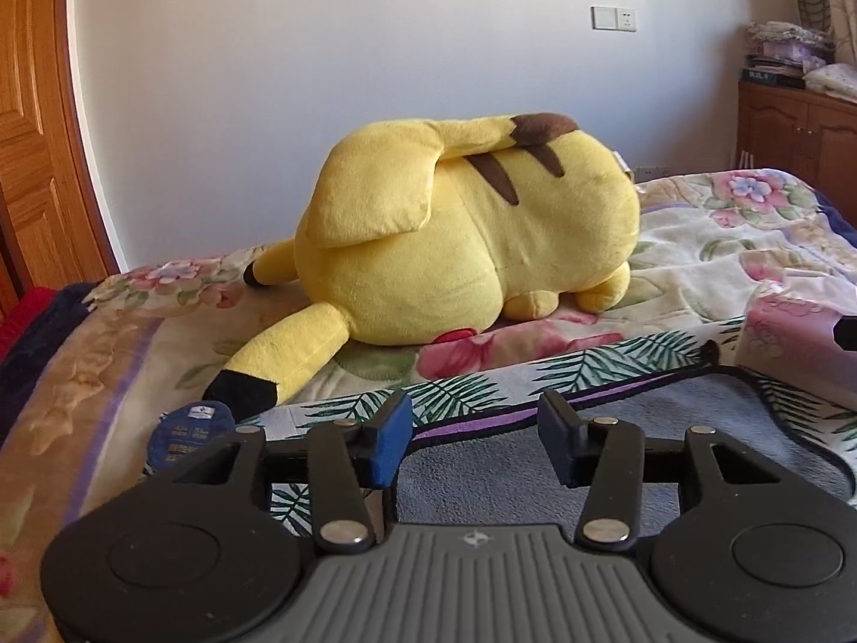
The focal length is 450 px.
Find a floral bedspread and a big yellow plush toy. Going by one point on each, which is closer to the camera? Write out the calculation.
Floral bedspread: pixel (160, 331), depth ≈ 46.4 cm
Big yellow plush toy: pixel (429, 231), depth ≈ 41.3 cm
Compare the depths: 41.3 < 46.4
Closer: big yellow plush toy
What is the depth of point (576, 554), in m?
0.054
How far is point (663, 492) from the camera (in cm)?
23.5
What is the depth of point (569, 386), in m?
0.356
